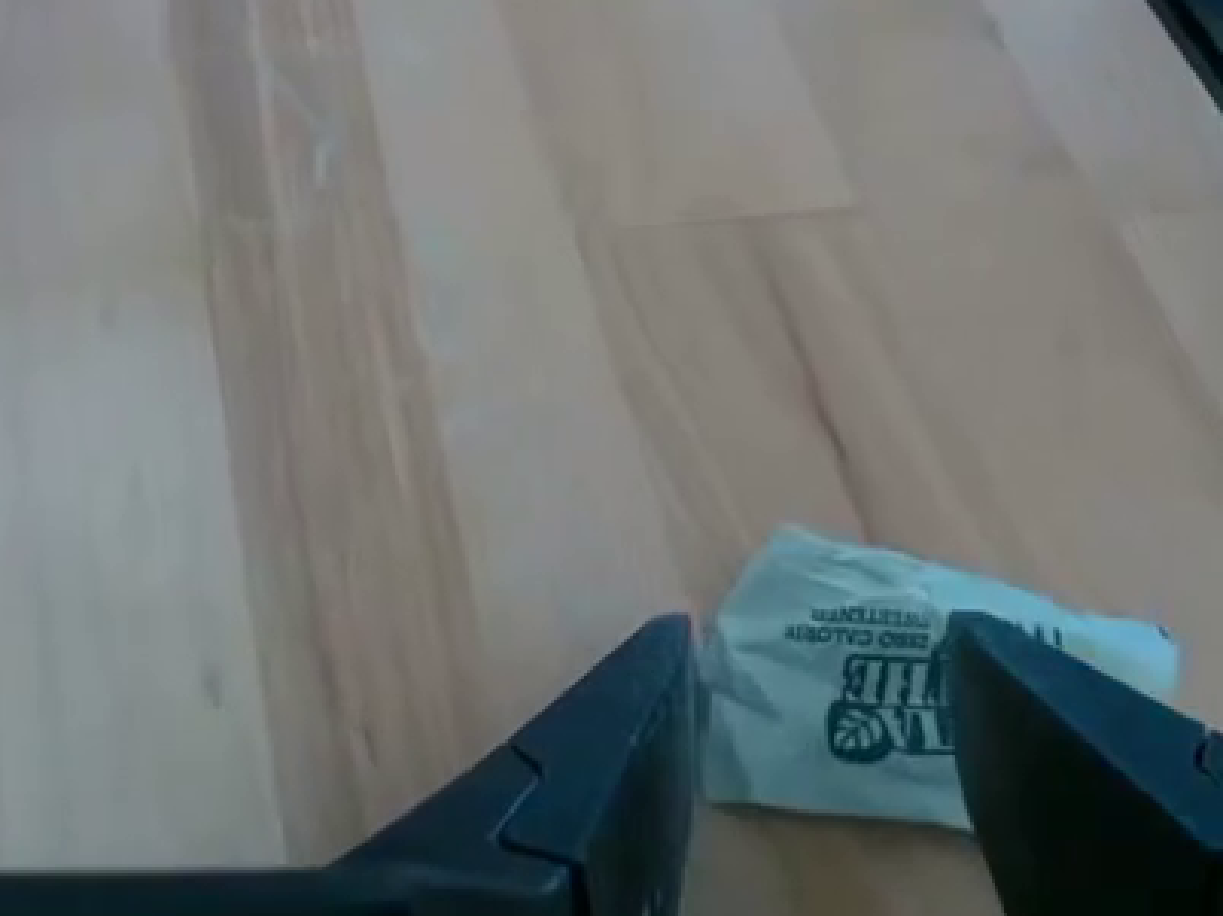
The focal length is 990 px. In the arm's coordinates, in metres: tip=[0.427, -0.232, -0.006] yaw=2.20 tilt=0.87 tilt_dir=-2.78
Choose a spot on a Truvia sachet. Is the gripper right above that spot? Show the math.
Truvia sachet: pixel (932, 713)
Where the gripper would land: (811, 646)
Gap right in the picture ≈ 0.008 m
Gap up in the picture ≈ -0.009 m
Picture right, in the arm's axes = (cos(yaw), sin(yaw)) = (cos(2.20), sin(2.20)) = (-0.589, 0.808)
Picture up, in the arm's axes = (-sin(yaw), cos(yaw)) = (-0.808, -0.589)
Move = gap right × picture right + gap up × picture up = 0.008 × (-0.589, 0.808) + (-0.009) × (-0.808, -0.589) = (0.003, 0.012) m
Target = tip + move = (0.427, -0.232) + (0.003, 0.012) = (0.430, -0.220) m
Distance to move = √(0.003² + 0.012²) = 0.012 m
Lined up (within 0.02 m)? 0.012 < 0.02, so yes
